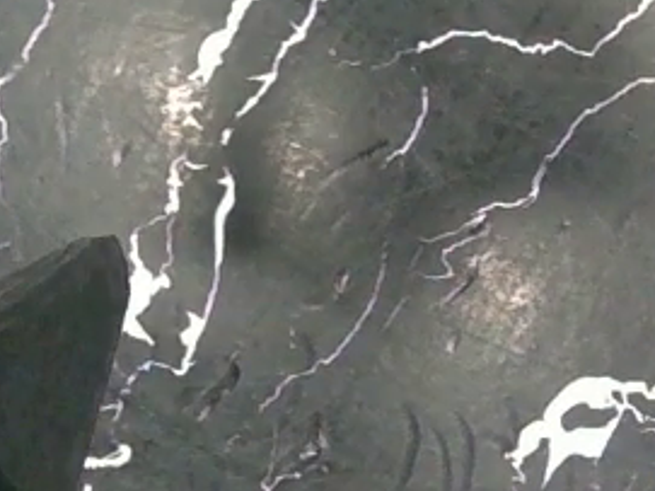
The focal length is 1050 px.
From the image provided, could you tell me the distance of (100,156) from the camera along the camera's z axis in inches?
8.12

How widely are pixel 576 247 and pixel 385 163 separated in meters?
0.041

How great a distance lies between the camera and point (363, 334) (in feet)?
0.700

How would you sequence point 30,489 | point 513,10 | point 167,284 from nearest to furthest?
point 30,489 < point 513,10 < point 167,284

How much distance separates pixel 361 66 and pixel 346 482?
0.288 feet

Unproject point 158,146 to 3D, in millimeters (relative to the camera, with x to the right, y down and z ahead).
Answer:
(-31, -19, 204)

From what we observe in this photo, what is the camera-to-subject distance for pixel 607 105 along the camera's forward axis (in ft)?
0.630

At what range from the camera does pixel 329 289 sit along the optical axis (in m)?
0.211

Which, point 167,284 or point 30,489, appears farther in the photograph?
point 167,284

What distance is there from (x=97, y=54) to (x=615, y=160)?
0.326ft

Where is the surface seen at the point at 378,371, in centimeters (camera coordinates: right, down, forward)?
(1.1, 2.5, 21.6)

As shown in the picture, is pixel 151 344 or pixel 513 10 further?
pixel 151 344

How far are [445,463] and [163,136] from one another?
3.46 inches

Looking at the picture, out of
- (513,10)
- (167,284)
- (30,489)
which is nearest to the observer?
(30,489)

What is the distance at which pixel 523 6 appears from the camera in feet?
0.615

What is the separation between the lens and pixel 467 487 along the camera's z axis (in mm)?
223

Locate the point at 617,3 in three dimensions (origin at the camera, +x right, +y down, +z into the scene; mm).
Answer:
(53, -44, 185)

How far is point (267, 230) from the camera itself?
20.8 centimetres

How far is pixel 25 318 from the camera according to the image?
0.398 feet

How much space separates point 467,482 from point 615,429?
0.033 metres

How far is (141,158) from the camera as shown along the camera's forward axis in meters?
0.206

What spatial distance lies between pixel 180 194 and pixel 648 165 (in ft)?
0.297
